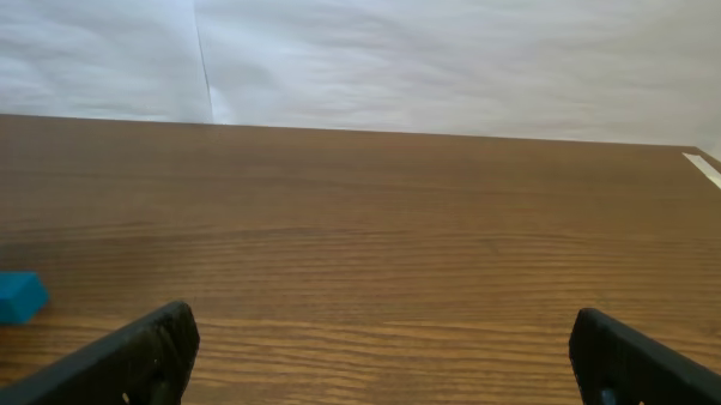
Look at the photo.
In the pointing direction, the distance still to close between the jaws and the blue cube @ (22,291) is 5.6 in.
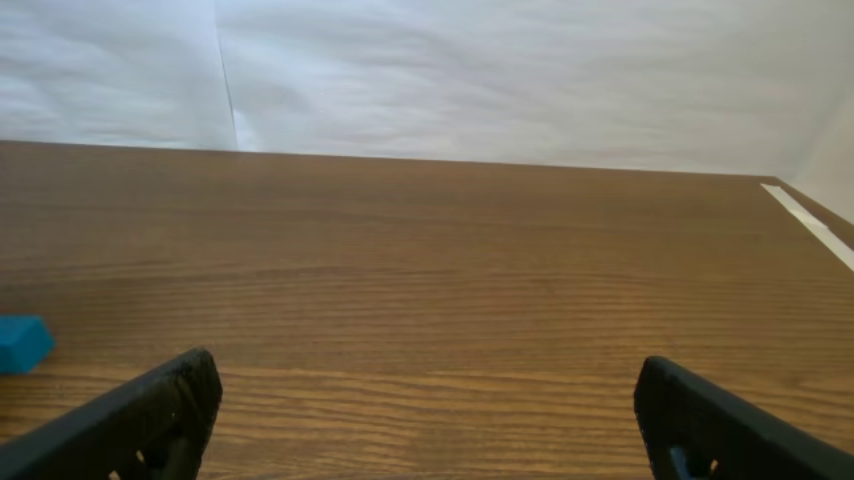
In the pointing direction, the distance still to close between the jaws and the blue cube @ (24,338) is 5.6 in.
